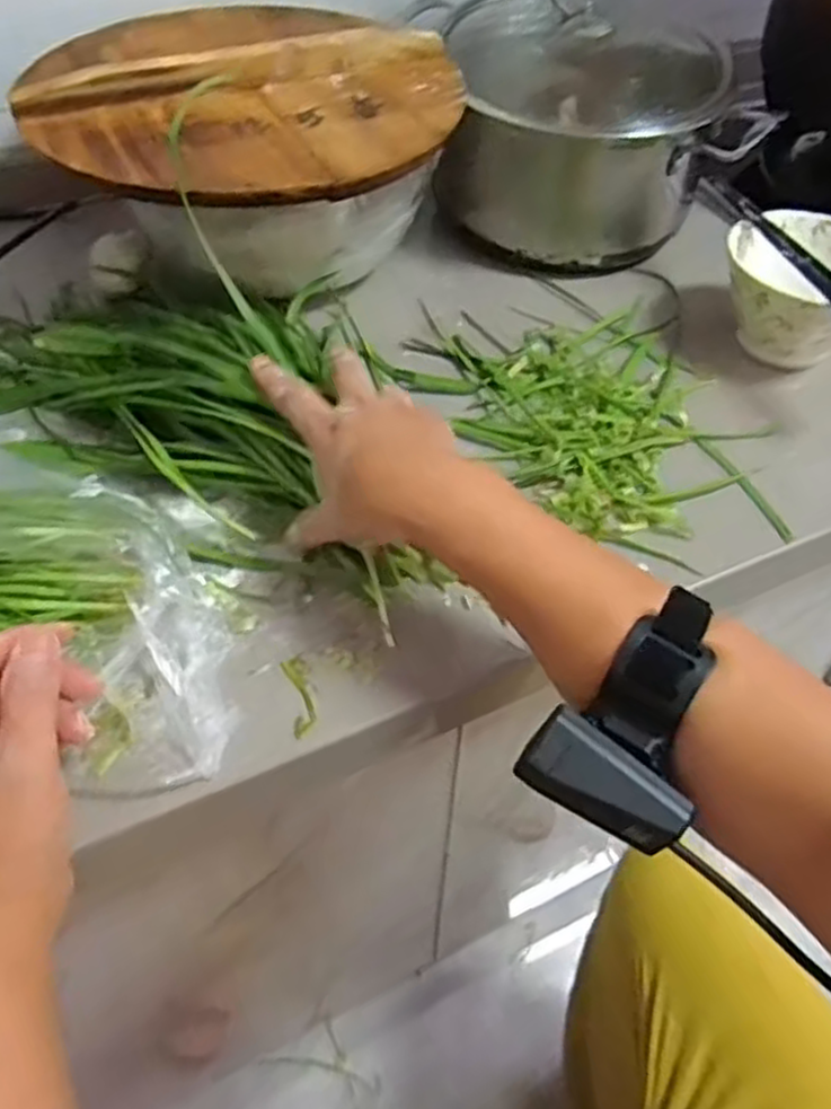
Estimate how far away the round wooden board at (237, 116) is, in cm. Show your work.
Edge pixels: (8, 104), (465, 104)
True size ≈ 31.6 cm
Size in the image = 465 − 8 = 457 px
Focal length ≈ 830 px
Depth = focal length × true size ÷ size in the image = 830 × 31.6 ÷ 457 = 57.4 cm
